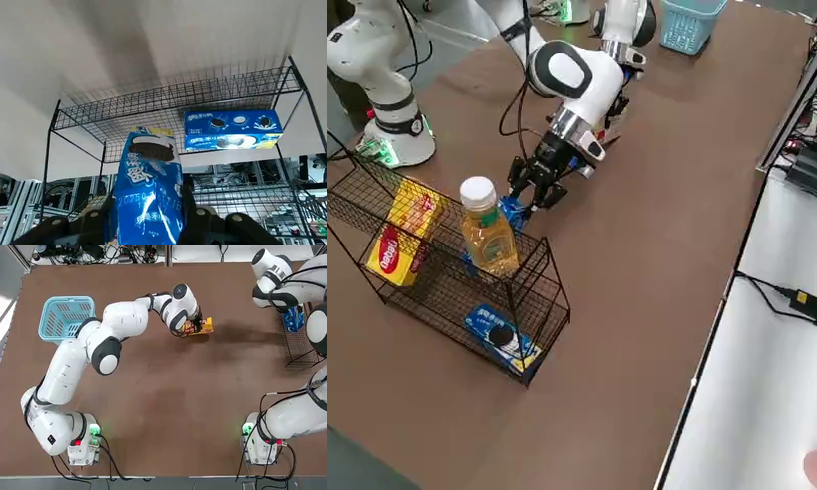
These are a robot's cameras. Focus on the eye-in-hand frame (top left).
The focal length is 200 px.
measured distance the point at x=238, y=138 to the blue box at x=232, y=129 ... 2.2 centimeters
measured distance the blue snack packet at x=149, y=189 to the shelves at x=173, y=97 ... 24.6 centimeters
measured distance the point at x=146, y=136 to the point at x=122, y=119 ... 24.2 centimeters
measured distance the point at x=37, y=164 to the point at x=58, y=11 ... 57.5 centimeters
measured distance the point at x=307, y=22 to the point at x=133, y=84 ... 25.1 centimeters
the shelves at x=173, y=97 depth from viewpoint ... 35.6 centimeters
